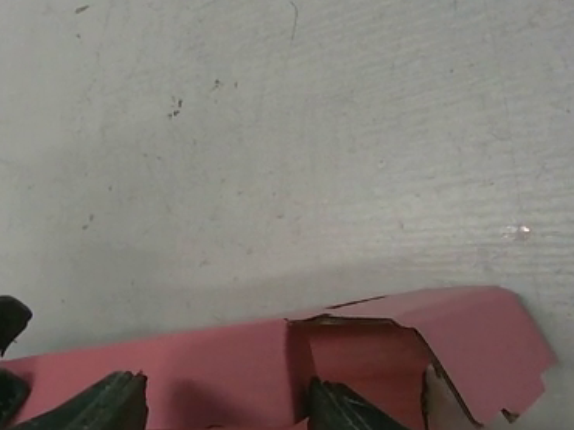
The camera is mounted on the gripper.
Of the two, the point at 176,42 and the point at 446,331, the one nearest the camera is the point at 446,331.
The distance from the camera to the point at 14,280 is 333mm.
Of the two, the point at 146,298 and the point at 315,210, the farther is the point at 146,298.
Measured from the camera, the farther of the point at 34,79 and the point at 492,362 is the point at 34,79.
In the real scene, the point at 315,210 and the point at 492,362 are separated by 88mm, point to point.
